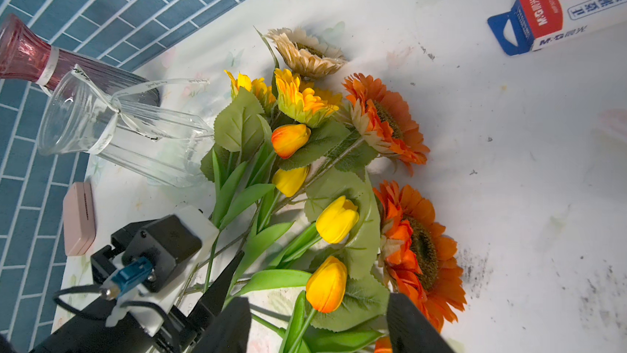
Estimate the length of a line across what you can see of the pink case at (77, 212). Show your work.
Actual span ≈ 16.0 cm
Opposite edges: (75, 182), (81, 254)
Apparent span = √((81 - 75)² + (254 - 182)²) = 72 px
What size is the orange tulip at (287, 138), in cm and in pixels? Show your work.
Actual span ≈ 4.2 cm
Opposite edges: (274, 150), (304, 125)
Apparent span = √((304 - 274)² + (150 - 125)²) = 39 px
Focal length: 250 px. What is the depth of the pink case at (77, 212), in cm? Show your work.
Depth = focal length × actual span / apparent span = 250 × 16.0 / 72 = 55.6 cm
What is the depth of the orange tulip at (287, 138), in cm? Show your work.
Depth = focal length × actual span / apparent span = 250 × 4.2 / 39 = 26.9 cm
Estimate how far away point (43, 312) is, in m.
0.583
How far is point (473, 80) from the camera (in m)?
0.242
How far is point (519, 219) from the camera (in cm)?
20.2
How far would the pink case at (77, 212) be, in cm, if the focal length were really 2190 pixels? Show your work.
Depth = focal length × actual span / apparent span = 2190 × 16.0 / 72 = 486.7 cm
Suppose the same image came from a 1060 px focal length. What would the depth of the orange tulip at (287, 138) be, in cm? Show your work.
Depth = focal length × actual span / apparent span = 1060 × 4.2 / 39 = 114.2 cm
